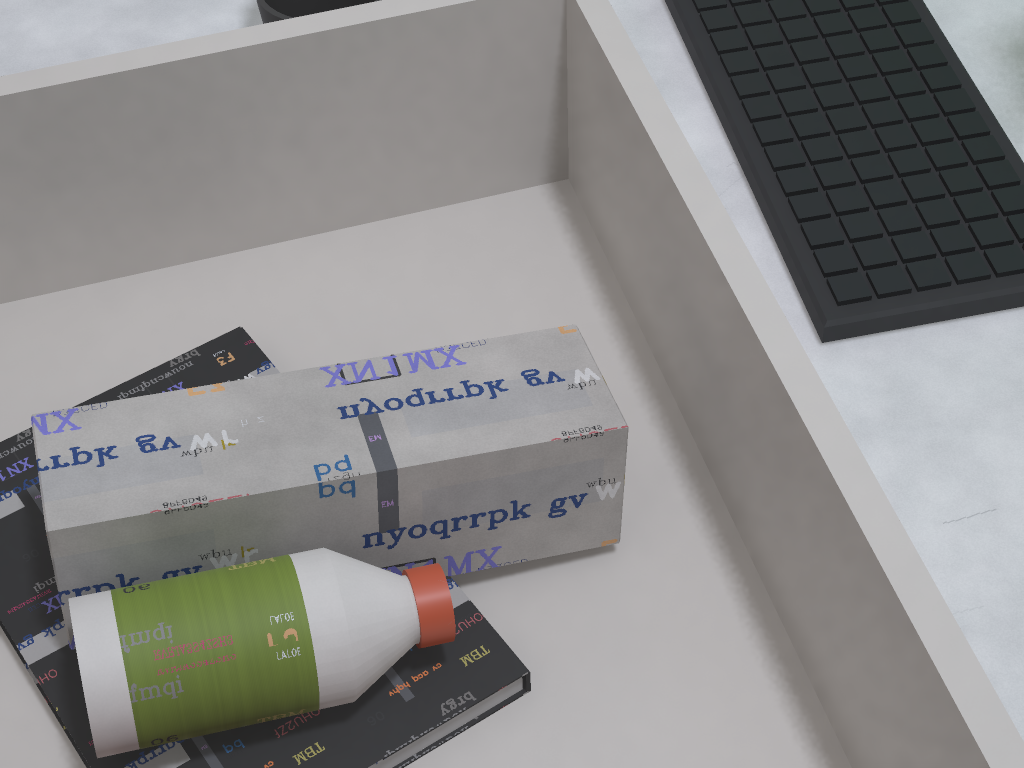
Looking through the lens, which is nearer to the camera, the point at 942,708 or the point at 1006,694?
the point at 942,708

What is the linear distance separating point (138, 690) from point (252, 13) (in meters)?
0.49

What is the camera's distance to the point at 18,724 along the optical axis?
712 mm

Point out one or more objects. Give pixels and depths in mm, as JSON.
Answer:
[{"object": "box", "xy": [341, 466], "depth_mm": 692}]

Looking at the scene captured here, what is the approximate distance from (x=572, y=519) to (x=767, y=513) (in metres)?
0.08

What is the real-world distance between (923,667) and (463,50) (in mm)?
382

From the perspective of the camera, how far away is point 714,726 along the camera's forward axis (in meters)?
0.70

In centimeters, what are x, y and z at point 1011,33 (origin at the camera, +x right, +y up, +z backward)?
(26.8, 18.8, -98.9)

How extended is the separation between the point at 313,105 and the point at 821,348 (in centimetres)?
25.6

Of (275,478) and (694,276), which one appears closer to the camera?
(275,478)

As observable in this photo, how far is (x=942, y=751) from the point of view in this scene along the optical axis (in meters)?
0.59

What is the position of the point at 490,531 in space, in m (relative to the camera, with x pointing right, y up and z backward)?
(-0.008, -0.058, -0.727)

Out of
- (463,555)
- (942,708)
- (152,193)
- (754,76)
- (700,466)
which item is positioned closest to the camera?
(942,708)

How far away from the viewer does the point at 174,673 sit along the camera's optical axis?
64.4cm

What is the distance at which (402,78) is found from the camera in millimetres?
842

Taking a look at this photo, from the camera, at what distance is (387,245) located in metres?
0.89

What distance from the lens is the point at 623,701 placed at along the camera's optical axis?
2.329 feet

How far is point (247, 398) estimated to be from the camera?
721 mm
